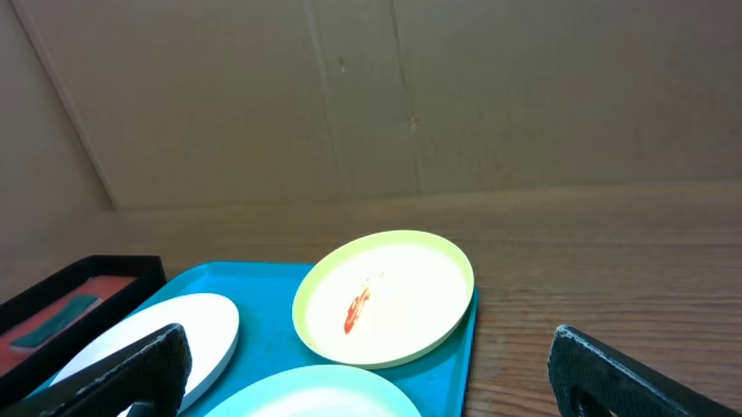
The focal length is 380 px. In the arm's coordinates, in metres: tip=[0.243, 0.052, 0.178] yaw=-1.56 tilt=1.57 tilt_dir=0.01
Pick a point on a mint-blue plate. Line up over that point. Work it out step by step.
Mint-blue plate: pixel (319, 393)
Where the gripper would land: below the image
Gap right in the image ≈ -0.076 m
Gap up in the image ≈ 0.140 m
Image right, in the arm's axes = (cos(yaw), sin(yaw)) = (cos(-1.56), sin(-1.56)) = (0.011, -1.000)
Image up, in the arm's axes = (-sin(yaw), cos(yaw)) = (1.000, 0.011)
Move = gap right · image right + gap up · image up = -0.076 · (0.011, -1.000) + 0.140 · (1.000, 0.011) = (0.139, 0.078) m
Target = tip + move = (0.243, 0.052) + (0.139, 0.078) = (0.382, 0.130) m
Length of the move = √(0.139² + 0.078²) = 0.159 m
Lined up to begin with (within 0.02 m)? 0.159 ≥ 0.02, so no
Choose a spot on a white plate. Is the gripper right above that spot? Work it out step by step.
White plate: pixel (211, 330)
Where the gripper would land: below the image
Gap right in the image ≈ -0.213 m
Gap up in the image ≈ 0.243 m
Image right, in the arm's axes = (cos(yaw), sin(yaw)) = (cos(-1.56), sin(-1.56)) = (0.011, -1.000)
Image up, in the arm's axes = (-sin(yaw), cos(yaw)) = (1.000, 0.011)
Move = gap right · image right + gap up · image up = -0.213 · (0.011, -1.000) + 0.243 · (1.000, 0.011) = (0.241, 0.216) m
Target = tip + move = (0.243, 0.052) + (0.241, 0.216) = (0.484, 0.268) m
Length of the move = √(0.241² + 0.216²) = 0.324 m
Lined up (within 0.02 m)? 0.324 ≥ 0.02, so no
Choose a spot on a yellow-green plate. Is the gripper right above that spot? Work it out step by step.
Yellow-green plate: pixel (388, 294)
Where the gripper would land: below the image
Gap right in the image ≈ -0.014 m
Gap up in the image ≈ 0.250 m
Image right, in the arm's axes = (cos(yaw), sin(yaw)) = (cos(-1.56), sin(-1.56)) = (0.011, -1.000)
Image up, in the arm's axes = (-sin(yaw), cos(yaw)) = (1.000, 0.011)
Move = gap right · image right + gap up · image up = -0.014 · (0.011, -1.000) + 0.250 · (1.000, 0.011) = (0.250, 0.017) m
Target = tip + move = (0.243, 0.052) + (0.250, 0.017) = (0.493, 0.069) m
Length of the move = √(0.250² + 0.017²) = 0.251 m
Lined up (within 0.02 m)? 0.251 ≥ 0.02, so no
